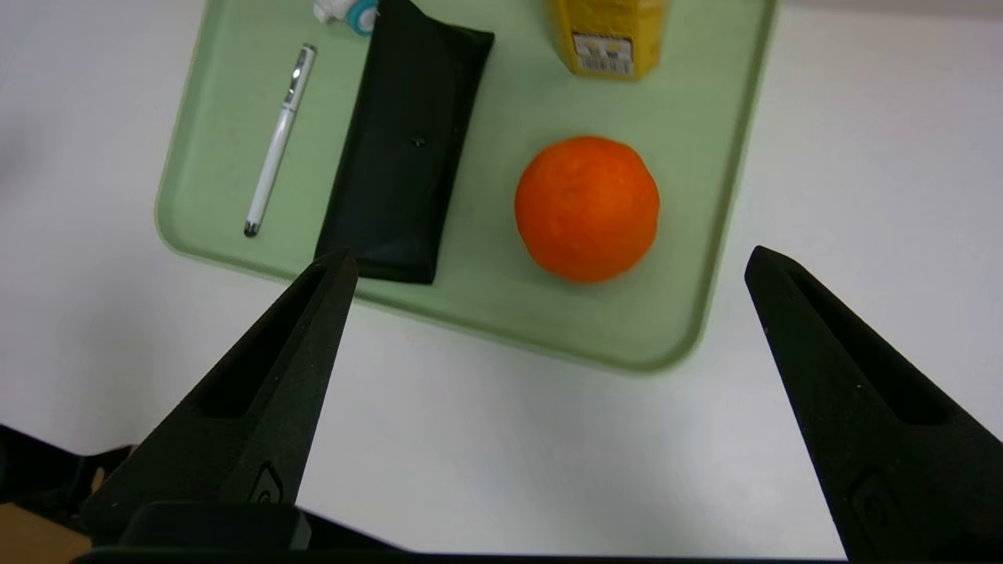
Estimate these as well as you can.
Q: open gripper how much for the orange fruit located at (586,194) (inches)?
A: Approximately 2.6 in.
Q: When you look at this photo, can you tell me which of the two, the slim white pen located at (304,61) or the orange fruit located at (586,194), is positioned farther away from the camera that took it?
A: The slim white pen.
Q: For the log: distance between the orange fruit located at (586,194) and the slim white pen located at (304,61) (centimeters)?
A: Approximately 24.0 cm.
